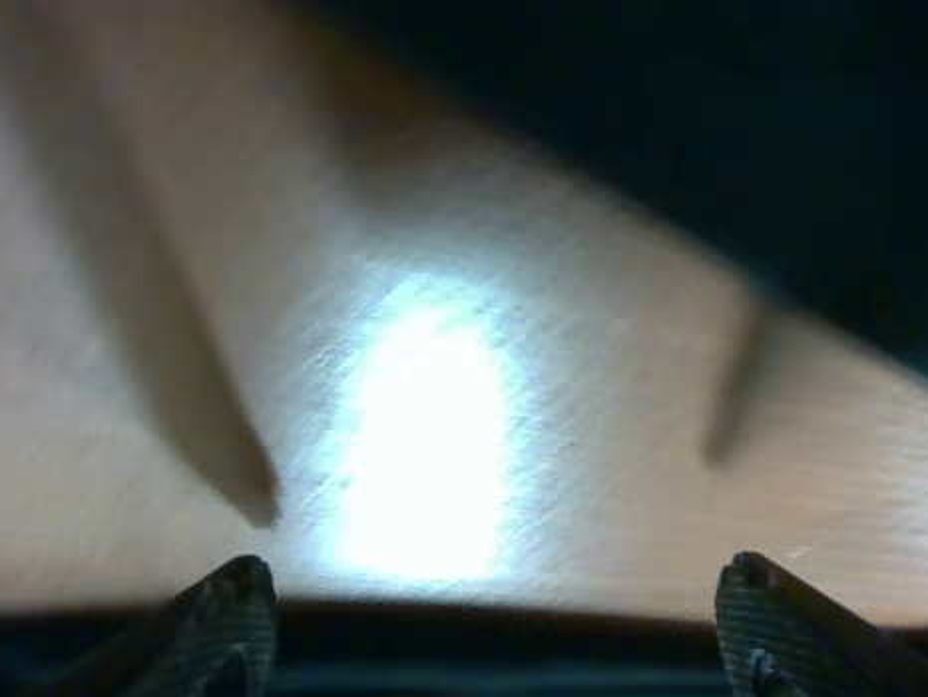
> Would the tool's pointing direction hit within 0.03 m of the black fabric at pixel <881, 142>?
no
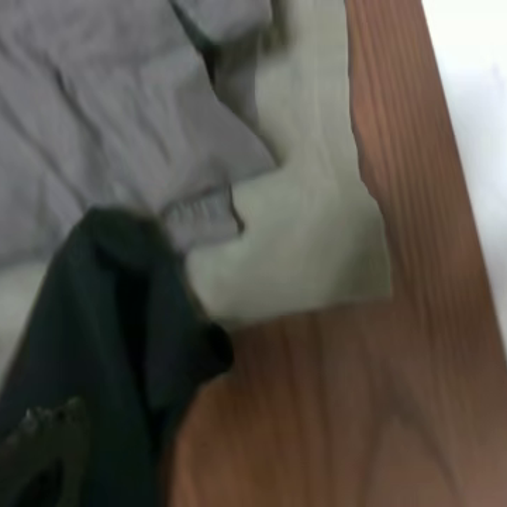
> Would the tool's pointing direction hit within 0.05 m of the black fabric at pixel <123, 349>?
no
